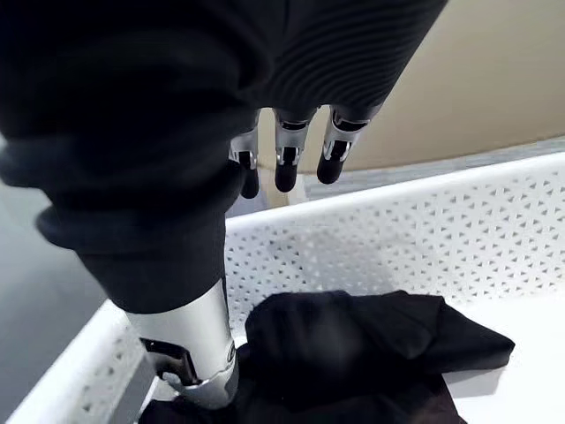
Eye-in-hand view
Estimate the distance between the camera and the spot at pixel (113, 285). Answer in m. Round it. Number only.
0.07
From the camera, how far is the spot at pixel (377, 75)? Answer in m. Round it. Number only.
0.07
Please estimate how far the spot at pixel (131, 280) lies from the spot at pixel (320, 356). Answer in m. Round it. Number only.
0.17
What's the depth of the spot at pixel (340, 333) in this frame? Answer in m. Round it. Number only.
0.20
